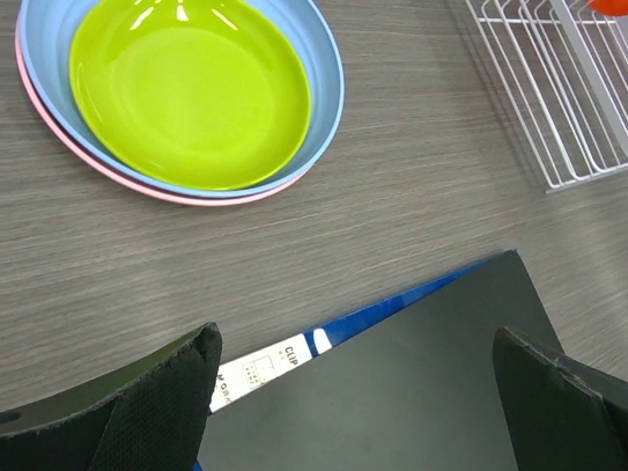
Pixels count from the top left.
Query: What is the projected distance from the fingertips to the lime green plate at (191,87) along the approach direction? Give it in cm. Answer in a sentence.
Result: Depth-wise, along the approach, the lime green plate at (191,87) lies in front of the fingers by 22.1 cm.
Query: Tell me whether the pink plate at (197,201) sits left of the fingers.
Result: Yes
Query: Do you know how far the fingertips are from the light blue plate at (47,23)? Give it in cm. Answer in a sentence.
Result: The gap between the jaw tips and the light blue plate at (47,23) is about 28.5 cm.
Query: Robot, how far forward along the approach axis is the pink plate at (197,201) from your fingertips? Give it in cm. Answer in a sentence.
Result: Measured along the approach axis, the fingertips are short of the pink plate at (197,201) by 13.7 cm.
